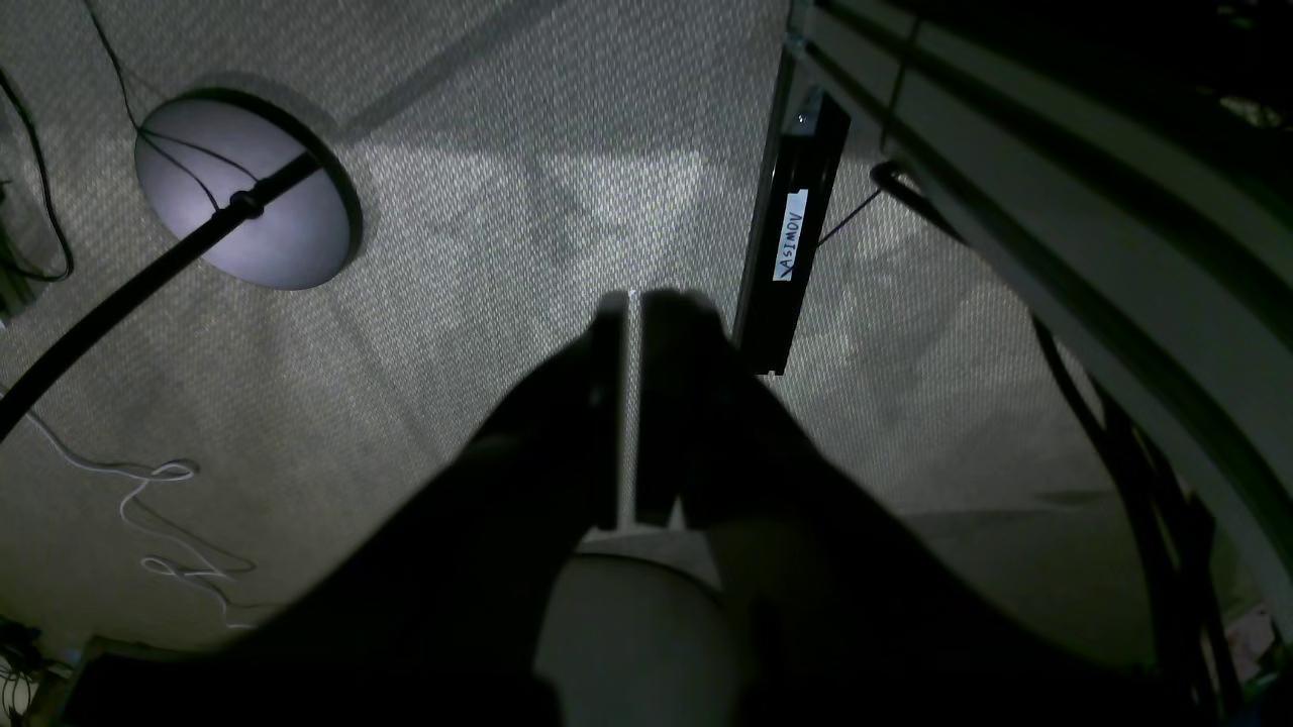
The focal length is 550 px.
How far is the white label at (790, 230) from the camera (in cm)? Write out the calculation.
True size ≈ 9.9 cm
Opposite edges: (781, 281), (799, 189)
Size in the image = √((799 - 781)² + (281 - 189)²) = 94 px
Depth = focal length · true size / size in the image = 550 · 9.9 / 94 = 57.9 cm
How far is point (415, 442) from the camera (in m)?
0.812
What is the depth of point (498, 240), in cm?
59.0
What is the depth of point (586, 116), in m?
0.501
